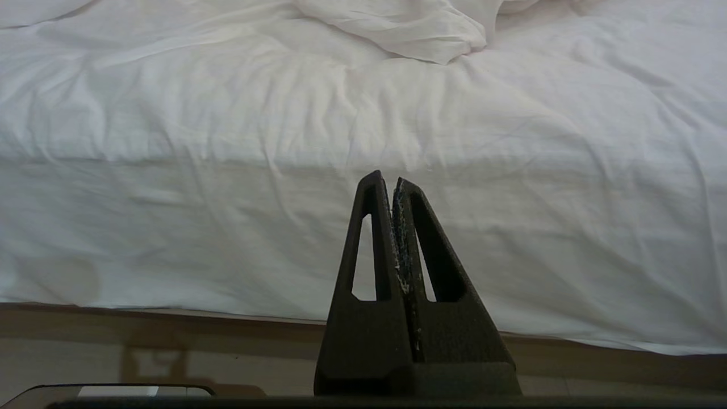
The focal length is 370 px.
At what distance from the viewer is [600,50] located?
1.280ft

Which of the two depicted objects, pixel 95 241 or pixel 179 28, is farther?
pixel 179 28

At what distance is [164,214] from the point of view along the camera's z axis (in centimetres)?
37.7

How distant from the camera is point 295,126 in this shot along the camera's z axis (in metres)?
0.33

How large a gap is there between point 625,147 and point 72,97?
509 millimetres

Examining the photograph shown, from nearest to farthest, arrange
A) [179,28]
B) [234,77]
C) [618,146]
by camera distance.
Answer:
[618,146], [234,77], [179,28]

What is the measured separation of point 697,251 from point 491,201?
18.8 centimetres

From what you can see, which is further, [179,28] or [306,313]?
[179,28]

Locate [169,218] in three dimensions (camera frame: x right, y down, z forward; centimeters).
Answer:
(-20.0, 1.2, 37.9)

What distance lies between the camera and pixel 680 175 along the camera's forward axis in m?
0.30

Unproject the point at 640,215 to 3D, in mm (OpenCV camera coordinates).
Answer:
(242, 7, 318)

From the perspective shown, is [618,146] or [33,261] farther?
[33,261]

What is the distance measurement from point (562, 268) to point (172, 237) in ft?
1.31

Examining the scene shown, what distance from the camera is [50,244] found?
0.42m

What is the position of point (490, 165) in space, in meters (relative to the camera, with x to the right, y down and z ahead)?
(0.106, -0.035, 0.309)

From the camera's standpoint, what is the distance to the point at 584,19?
460 millimetres

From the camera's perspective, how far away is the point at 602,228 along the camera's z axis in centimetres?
32.6

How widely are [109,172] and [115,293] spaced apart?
18.1cm

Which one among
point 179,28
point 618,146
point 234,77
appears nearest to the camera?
point 618,146

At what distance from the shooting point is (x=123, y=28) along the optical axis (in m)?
0.47

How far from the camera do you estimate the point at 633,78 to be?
352 mm

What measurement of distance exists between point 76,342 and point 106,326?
0.06m

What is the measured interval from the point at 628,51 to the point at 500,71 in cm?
15.9
